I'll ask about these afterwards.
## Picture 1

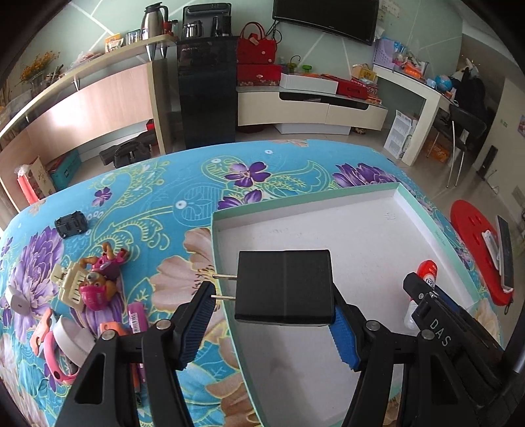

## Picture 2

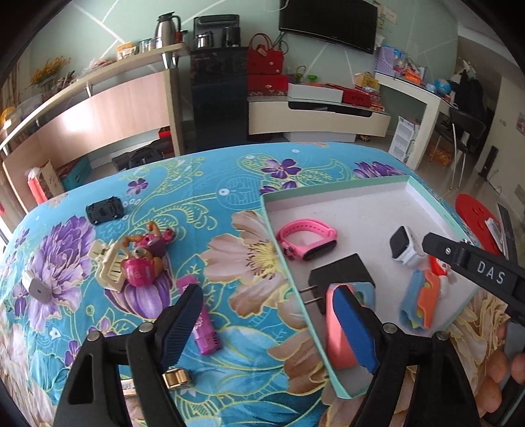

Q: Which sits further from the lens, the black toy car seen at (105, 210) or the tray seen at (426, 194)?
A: tray
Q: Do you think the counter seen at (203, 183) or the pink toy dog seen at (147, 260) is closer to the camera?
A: pink toy dog
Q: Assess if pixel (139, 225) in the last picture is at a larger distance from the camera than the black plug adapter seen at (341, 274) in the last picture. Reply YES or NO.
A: YES
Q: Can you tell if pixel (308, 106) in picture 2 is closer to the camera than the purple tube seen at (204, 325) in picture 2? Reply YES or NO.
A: NO
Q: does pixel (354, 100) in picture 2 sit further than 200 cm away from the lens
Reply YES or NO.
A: NO
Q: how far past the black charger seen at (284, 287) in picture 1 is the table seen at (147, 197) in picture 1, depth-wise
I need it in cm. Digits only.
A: 15.6
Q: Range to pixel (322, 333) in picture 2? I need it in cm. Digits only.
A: 15.8
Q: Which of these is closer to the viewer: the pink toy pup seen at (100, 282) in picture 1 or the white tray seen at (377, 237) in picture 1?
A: pink toy pup
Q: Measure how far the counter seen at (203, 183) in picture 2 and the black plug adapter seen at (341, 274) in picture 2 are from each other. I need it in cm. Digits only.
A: 23.2
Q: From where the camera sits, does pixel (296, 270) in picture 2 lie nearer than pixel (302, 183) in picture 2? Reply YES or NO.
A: YES
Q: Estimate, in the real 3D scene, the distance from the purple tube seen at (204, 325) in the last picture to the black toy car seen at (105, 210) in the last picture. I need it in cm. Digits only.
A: 22.8
